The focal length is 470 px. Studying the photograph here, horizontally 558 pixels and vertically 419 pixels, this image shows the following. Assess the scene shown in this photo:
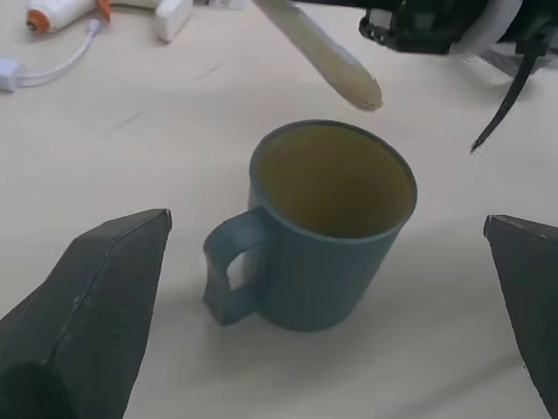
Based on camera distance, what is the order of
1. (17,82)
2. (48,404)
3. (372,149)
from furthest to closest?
1. (17,82)
2. (372,149)
3. (48,404)

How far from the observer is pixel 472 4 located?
180 mm

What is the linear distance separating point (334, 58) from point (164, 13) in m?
0.275

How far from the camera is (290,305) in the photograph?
0.233 metres

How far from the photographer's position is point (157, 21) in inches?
15.93

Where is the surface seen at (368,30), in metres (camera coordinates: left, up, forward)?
(-0.040, 0.079, 0.202)

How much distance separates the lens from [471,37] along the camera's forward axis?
0.189 m

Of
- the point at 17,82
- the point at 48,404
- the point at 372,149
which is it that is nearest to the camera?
the point at 48,404

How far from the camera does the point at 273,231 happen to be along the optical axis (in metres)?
0.205

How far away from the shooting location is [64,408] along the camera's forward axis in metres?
0.062

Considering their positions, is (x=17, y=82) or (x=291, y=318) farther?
(x=17, y=82)

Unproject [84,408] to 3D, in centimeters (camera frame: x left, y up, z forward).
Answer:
(2.6, -2.7, 6.5)

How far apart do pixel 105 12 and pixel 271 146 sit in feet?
0.911

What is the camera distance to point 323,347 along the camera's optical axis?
25.1cm

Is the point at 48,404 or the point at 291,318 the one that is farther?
the point at 291,318

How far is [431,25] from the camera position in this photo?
18.5cm

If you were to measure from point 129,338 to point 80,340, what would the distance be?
0.053 ft

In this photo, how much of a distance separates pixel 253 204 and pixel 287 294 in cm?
4.8

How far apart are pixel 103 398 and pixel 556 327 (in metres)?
0.071

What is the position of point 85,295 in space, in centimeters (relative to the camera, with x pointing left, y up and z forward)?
(2.6, -1.2, 6.5)

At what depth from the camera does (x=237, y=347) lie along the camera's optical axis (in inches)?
9.64

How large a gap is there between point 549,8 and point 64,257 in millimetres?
207

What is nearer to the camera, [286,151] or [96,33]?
[286,151]
